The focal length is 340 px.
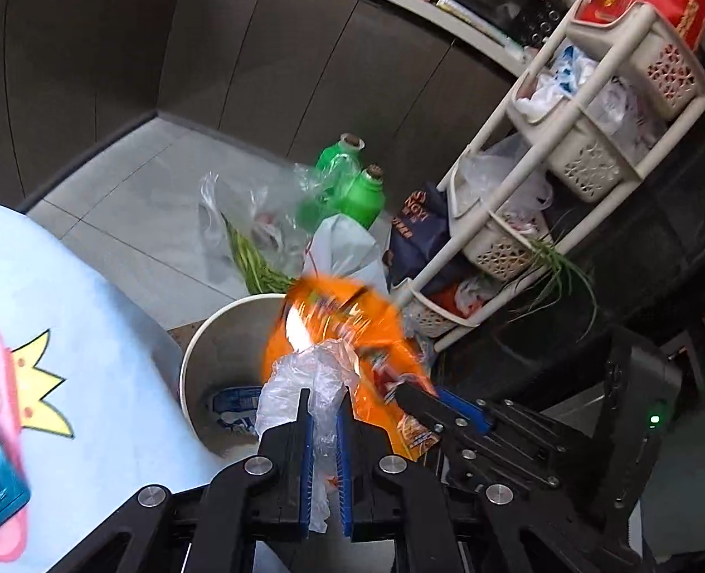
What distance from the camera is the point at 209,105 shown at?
1.088 metres

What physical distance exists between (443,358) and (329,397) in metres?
0.925

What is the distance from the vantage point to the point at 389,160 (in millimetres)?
1127

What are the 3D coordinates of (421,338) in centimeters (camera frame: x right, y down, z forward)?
(19.6, 14.3, 94.8)

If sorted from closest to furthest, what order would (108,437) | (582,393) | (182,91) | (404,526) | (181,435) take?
(404,526)
(108,437)
(181,435)
(582,393)
(182,91)

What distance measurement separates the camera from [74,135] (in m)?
0.730

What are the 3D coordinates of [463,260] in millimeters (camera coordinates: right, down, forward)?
(269, -67, 801)

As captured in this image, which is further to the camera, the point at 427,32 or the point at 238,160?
the point at 238,160

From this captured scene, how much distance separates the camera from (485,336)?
86.7 centimetres

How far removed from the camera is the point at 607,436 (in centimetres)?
11.3

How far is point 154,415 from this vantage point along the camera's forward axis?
141 mm

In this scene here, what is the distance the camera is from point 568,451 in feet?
0.503

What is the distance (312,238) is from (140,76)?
92.6 centimetres

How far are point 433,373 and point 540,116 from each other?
2.441 feet

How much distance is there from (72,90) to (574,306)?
4.505 feet

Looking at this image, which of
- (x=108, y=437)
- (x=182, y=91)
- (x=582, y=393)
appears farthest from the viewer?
(x=182, y=91)

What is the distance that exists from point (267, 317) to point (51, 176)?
99.3 centimetres

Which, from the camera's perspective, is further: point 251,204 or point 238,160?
point 238,160

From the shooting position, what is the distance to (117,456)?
0.390ft

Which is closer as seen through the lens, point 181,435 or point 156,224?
point 181,435

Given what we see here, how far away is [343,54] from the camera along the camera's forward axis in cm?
88.2

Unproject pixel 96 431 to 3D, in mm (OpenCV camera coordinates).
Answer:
(-123, 68, 120)

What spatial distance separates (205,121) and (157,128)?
8.07 inches
